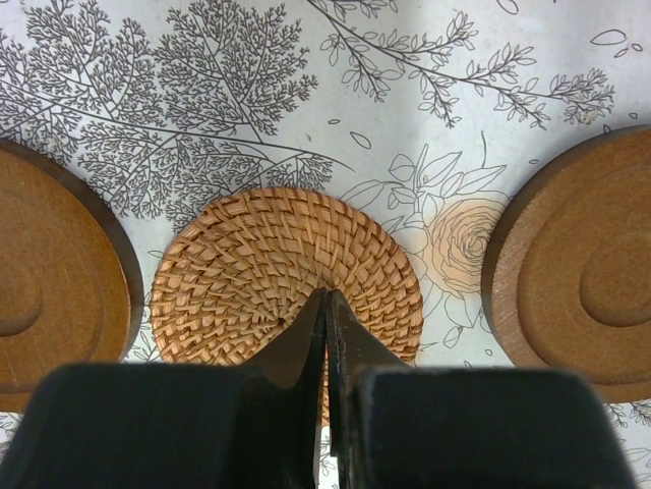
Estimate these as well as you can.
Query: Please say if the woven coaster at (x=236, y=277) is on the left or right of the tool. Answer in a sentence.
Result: The side of the gripper that the woven coaster at (x=236, y=277) is on is the left.
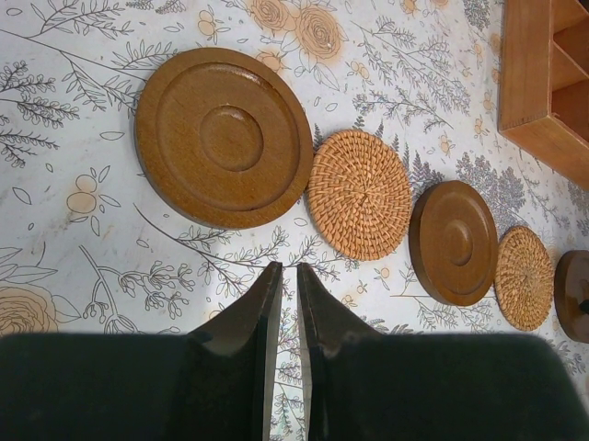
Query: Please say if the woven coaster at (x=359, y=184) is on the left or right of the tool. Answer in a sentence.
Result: The side of the gripper that the woven coaster at (x=359, y=184) is on is the right.
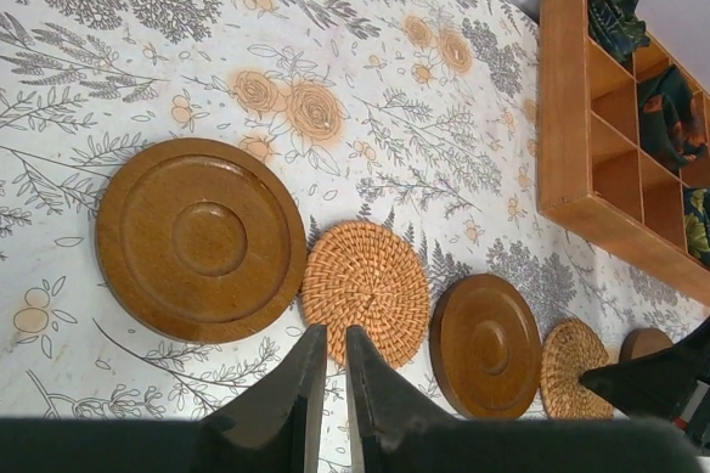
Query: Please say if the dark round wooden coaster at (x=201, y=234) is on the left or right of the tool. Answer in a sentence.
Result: The side of the gripper that the dark round wooden coaster at (x=201, y=234) is on is the left.
